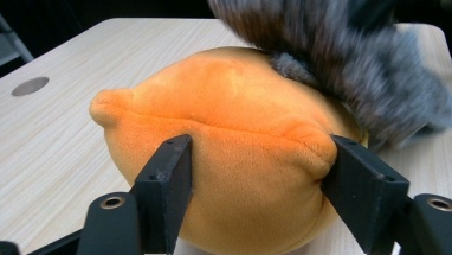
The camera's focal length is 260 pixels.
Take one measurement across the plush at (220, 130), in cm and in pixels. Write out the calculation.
Actual size ≈ 9.4 cm
Edge pixels: (162, 70), (320, 232)
Size in pixels = √((320 - 162)² + (232 - 70)²) = 226 px
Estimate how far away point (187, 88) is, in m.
0.098
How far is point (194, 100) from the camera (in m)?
0.096
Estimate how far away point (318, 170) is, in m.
0.085
